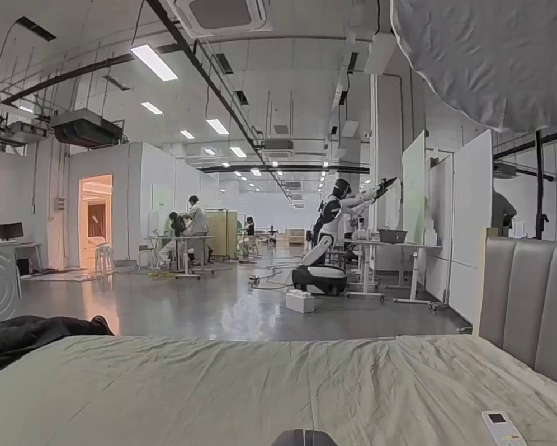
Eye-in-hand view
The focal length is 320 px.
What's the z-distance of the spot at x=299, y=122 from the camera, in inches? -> 322.7
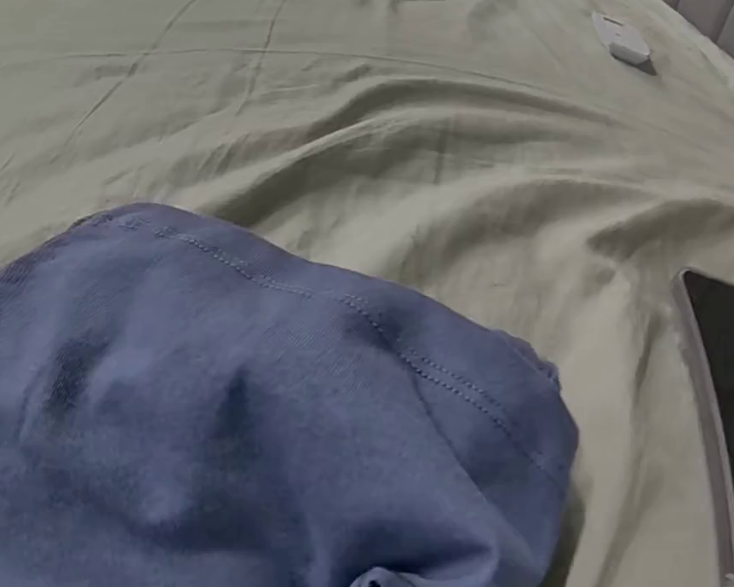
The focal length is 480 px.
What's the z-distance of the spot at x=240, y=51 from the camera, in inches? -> 11.1
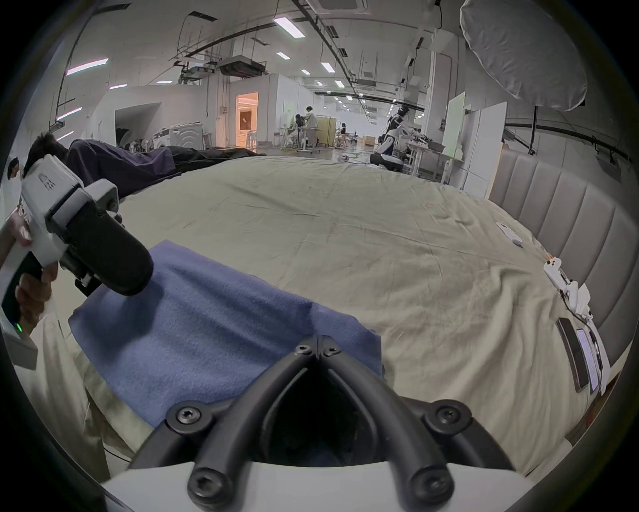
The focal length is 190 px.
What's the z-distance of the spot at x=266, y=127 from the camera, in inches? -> 229.3
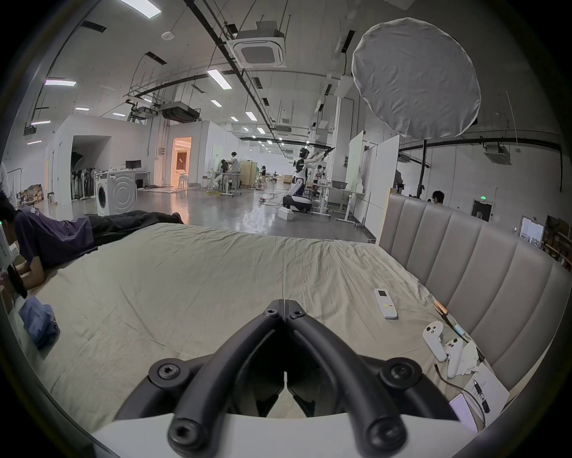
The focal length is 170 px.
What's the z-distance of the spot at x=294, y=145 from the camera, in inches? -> 267.7
